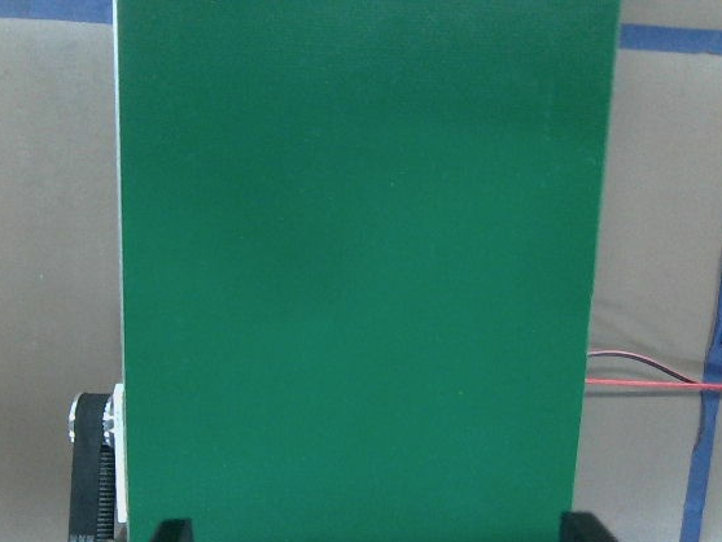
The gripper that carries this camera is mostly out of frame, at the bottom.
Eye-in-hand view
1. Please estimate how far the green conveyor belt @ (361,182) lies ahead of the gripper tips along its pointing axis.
approximately 3.4 centimetres
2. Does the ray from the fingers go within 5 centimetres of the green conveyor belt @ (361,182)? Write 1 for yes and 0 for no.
0
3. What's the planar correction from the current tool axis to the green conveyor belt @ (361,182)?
0.2 centimetres left, then 9.4 centimetres up
